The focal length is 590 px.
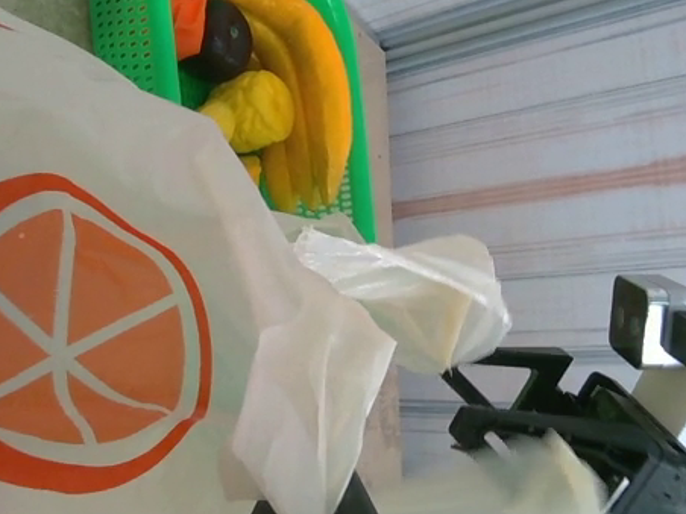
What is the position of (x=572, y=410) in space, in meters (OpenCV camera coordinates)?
(0.128, 0.085, 0.336)

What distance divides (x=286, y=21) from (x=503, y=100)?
1.580 feet

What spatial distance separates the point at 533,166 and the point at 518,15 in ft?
0.704

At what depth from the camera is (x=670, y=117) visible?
77.1cm

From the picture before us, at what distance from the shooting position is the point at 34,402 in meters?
0.234

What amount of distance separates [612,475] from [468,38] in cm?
75.1

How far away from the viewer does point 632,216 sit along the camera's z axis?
0.778m

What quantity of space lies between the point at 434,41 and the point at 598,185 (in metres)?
0.322

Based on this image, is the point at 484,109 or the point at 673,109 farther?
the point at 484,109

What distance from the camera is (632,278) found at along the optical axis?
1.044ft

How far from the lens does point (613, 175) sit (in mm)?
792

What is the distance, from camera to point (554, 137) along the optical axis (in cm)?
83.0

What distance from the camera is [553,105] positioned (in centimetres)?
83.6

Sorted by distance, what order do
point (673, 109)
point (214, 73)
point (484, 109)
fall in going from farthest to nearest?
1. point (484, 109)
2. point (673, 109)
3. point (214, 73)

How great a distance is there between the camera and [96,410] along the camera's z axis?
0.241 meters

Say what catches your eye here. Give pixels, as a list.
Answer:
- printed orange slice (35,331)

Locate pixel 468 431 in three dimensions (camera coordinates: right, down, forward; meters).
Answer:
(0.060, 0.084, 0.287)

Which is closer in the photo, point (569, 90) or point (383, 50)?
point (569, 90)
